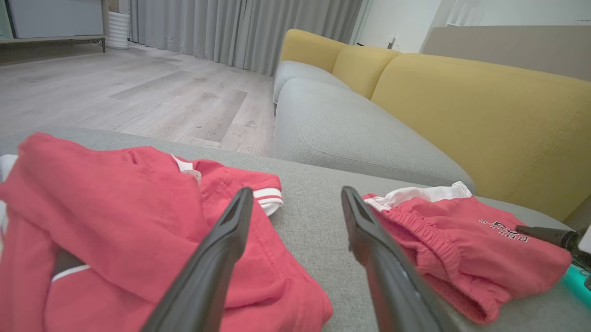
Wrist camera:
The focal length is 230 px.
(1) Compare pixel (211,115) with pixel (320,104): which one is closer to the camera?
A: pixel (320,104) B: pixel (211,115)
Solution: A: pixel (320,104)
(2) Camera-to-pixel (329,29) range?
A: 5.93 m B: 3.04 m C: 11.55 m
Solution: B: 3.04 m
(3) What's the depth of pixel (119,161) in this frame?
A: 0.17 m B: 0.09 m
Solution: A: 0.17 m
(4) Is pixel (138,56) farther from the camera than pixel (263,127)?
A: No B: Yes
Solution: B: Yes
(5) Camera distance of pixel (301,52)?
A: 4.61 m B: 0.67 m C: 1.28 m D: 2.43 m
Solution: D: 2.43 m
(6) how far apart pixel (263,127) and pixel (329,29)
A: 2.41 m B: 0.93 m C: 1.50 m D: 0.58 m
Solution: A: 2.41 m
